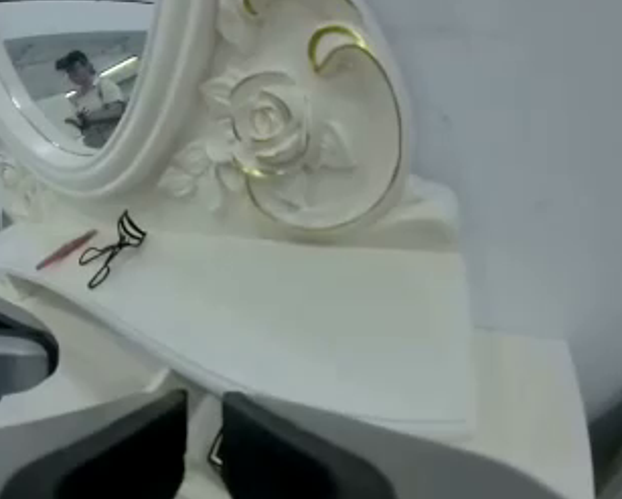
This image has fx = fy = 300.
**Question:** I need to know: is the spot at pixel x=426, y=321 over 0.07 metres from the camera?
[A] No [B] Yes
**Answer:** [B]

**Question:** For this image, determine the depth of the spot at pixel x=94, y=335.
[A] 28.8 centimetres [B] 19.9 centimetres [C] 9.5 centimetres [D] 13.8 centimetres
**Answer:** [A]

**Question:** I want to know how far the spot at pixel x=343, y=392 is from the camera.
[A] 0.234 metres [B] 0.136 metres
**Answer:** [B]

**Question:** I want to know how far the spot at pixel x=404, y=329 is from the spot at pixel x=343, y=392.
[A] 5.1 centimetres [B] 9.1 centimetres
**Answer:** [A]

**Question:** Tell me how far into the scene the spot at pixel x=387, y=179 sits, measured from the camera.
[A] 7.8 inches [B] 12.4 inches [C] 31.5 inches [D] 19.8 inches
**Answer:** [A]

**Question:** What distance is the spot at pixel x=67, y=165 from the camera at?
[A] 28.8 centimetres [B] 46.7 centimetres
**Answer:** [A]

